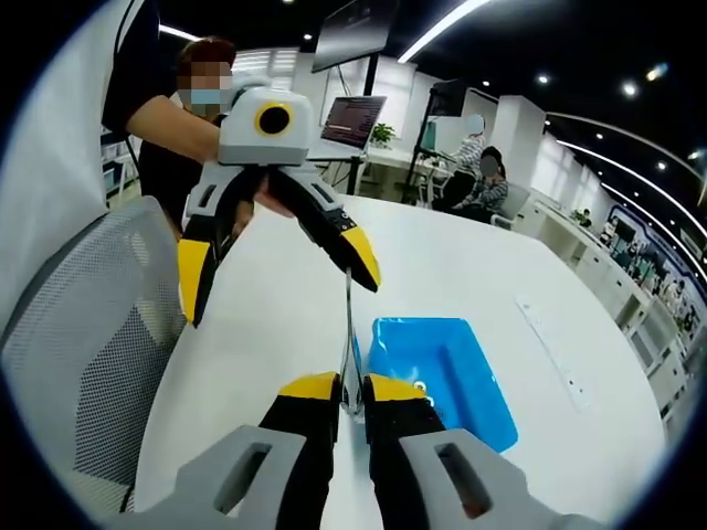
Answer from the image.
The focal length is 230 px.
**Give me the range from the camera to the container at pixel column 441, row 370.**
Roughly 25.3 centimetres from the viewpoint.

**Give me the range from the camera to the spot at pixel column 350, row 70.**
Roughly 303.6 centimetres from the viewpoint.

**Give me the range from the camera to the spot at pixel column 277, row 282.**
Roughly 33.5 centimetres from the viewpoint.

